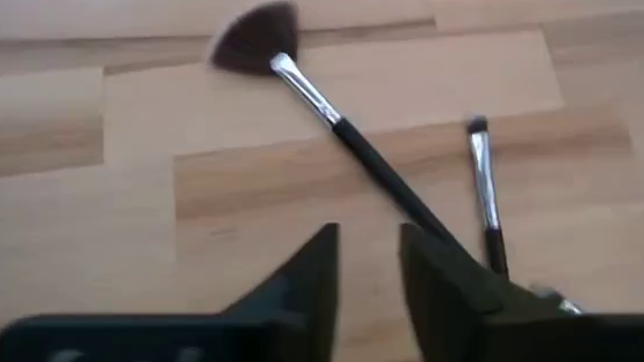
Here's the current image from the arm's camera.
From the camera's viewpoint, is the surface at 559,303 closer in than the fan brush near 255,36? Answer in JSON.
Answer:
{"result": true}
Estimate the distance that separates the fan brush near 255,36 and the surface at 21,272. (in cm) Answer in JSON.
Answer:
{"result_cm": 13.4}
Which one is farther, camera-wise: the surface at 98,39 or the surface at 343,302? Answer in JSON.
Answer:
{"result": "surface at 98,39"}
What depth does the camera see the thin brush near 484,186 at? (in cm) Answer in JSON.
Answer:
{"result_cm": 15.4}
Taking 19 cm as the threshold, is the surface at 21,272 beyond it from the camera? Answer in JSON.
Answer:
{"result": false}
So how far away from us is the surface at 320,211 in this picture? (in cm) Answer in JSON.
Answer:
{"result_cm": 15.2}
